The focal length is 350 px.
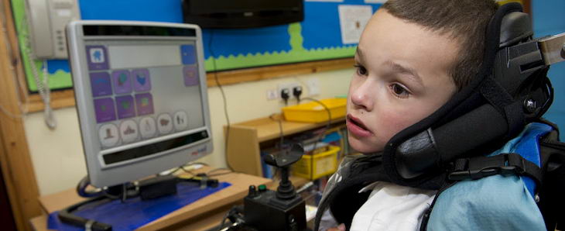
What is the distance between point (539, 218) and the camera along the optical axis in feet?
1.23

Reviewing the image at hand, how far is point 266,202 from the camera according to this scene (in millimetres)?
653

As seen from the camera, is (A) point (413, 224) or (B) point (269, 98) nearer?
(A) point (413, 224)

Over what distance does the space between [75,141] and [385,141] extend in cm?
133

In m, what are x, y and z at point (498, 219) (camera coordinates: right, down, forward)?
(0.24, 0.11, 0.39)

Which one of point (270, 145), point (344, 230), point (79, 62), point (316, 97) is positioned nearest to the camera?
point (344, 230)

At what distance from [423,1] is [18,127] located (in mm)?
1408

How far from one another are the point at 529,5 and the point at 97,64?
8.12ft

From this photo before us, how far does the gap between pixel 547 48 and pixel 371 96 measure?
23cm

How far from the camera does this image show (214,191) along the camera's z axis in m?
1.09

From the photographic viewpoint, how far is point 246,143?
1687mm

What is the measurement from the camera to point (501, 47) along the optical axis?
0.47 metres

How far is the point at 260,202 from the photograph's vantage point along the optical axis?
2.16 feet

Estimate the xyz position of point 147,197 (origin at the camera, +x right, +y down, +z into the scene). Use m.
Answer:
(-0.40, 0.24, 1.05)

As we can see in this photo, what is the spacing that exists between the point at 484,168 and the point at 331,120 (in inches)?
57.9

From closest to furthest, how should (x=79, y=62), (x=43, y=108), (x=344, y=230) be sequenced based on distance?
(x=344, y=230)
(x=79, y=62)
(x=43, y=108)

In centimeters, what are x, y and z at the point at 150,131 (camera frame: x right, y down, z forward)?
(-38, 5, 102)

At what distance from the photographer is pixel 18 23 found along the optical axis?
49.6 inches

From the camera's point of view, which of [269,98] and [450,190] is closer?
[450,190]

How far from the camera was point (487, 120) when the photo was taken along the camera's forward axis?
45cm

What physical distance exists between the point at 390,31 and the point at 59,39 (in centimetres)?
127

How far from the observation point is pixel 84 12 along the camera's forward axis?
139cm

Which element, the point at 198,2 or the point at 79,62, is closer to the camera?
the point at 79,62
